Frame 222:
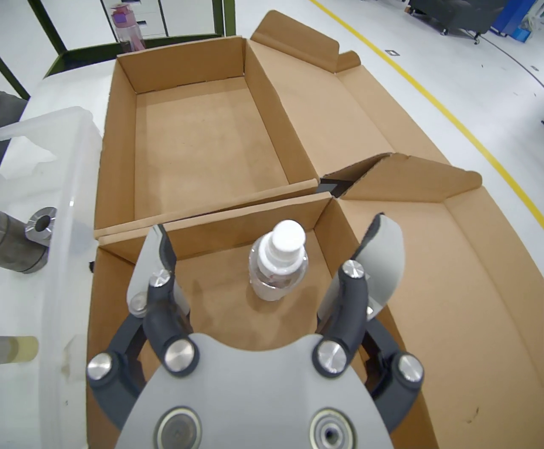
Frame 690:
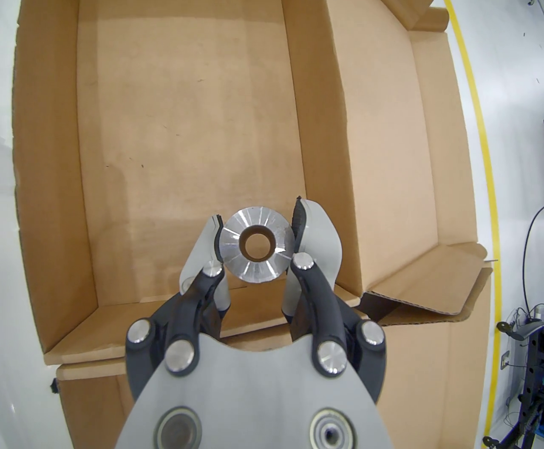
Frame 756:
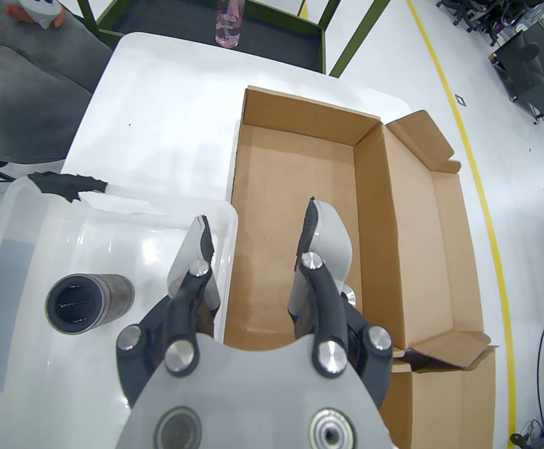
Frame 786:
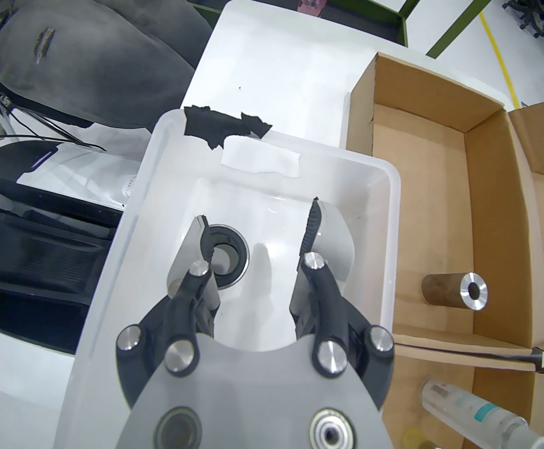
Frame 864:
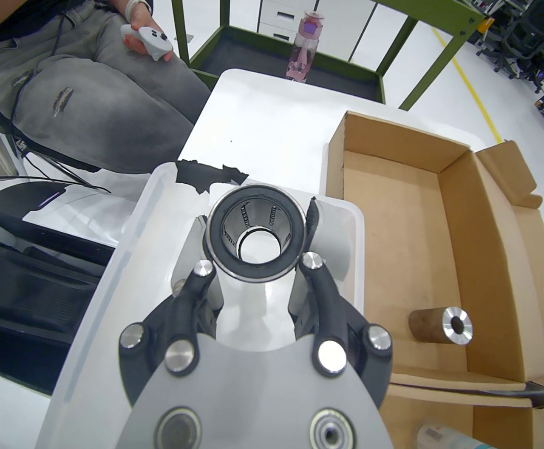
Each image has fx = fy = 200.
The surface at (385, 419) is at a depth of 196 millimeters.
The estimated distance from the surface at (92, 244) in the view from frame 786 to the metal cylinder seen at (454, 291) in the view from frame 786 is 705 millimeters.
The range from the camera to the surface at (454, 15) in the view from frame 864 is 347 millimeters.
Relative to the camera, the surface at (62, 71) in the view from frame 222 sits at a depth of 717 millimeters.
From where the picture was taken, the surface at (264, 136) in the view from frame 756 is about 330 millimeters away.
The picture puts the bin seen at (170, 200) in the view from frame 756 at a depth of 183 millimeters.
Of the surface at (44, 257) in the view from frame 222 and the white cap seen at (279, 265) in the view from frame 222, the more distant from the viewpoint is the surface at (44, 257) in the view from frame 222.
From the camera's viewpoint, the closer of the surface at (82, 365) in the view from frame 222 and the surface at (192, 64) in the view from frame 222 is the surface at (82, 365) in the view from frame 222.
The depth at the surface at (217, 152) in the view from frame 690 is 193 millimeters.
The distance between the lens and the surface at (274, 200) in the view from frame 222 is 193 millimeters.
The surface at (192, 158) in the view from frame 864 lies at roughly 314 millimeters from the camera.
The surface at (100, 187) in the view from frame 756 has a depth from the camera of 170 millimeters.
